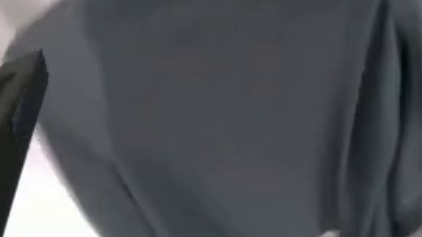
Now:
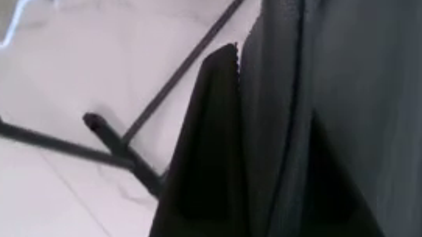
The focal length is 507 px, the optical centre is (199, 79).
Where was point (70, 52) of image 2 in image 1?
[27, 200]
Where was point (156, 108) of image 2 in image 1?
out of view
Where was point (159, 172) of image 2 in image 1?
out of view
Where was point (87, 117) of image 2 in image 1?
out of view
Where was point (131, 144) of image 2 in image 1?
out of view
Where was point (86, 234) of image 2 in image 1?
out of view
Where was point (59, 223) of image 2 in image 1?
out of view
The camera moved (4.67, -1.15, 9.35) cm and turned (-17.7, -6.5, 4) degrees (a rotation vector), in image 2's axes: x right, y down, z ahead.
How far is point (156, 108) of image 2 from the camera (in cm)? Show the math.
Match in image 1: out of view, so can't triangulate
Depth by eye ≈ 120.7 cm
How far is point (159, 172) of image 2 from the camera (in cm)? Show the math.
Match in image 1: out of view, so can't triangulate
Depth by eye ≈ 115.7 cm
